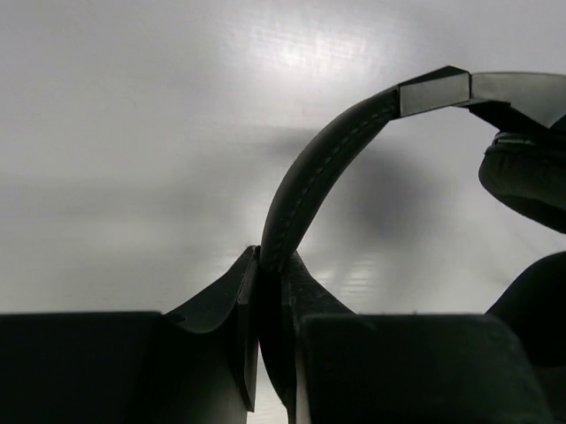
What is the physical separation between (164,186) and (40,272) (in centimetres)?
8.3

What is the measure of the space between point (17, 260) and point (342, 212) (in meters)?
0.190

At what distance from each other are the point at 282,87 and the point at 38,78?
0.123 metres

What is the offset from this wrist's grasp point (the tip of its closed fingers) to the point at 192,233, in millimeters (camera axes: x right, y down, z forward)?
(-50, -6, 57)

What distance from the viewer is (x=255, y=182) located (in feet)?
0.684

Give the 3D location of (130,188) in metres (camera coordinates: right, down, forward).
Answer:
(-0.086, -0.016, 0.191)

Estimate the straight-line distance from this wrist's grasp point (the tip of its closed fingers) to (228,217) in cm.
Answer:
6.9

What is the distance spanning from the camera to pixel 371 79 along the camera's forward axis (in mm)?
212

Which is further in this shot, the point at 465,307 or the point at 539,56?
the point at 465,307

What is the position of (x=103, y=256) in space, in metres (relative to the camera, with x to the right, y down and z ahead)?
(-0.104, 0.023, 0.196)

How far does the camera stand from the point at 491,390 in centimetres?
2.9

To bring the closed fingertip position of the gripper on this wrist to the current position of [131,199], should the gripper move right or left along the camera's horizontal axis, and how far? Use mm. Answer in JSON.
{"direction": "left", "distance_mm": 80}

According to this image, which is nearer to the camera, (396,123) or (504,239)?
(396,123)

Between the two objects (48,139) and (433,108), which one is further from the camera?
(48,139)

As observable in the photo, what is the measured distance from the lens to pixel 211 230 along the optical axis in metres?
0.209

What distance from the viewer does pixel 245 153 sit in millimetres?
203

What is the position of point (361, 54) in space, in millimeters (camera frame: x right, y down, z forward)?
(45, -98, 206)

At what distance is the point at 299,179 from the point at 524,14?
0.749 feet

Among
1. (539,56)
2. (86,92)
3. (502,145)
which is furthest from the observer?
(539,56)

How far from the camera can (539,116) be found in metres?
0.114

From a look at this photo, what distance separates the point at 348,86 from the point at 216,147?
88 mm

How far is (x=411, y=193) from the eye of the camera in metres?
0.239

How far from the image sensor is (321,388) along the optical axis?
0.029 meters

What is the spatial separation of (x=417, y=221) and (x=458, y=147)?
0.191ft

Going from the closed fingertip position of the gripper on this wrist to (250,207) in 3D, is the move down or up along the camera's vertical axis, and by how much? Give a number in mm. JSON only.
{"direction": "up", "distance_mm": 22}

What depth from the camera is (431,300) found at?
0.268 metres

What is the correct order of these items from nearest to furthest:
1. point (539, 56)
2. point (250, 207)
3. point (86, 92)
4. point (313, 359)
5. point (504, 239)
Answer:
point (313, 359) → point (86, 92) → point (250, 207) → point (539, 56) → point (504, 239)
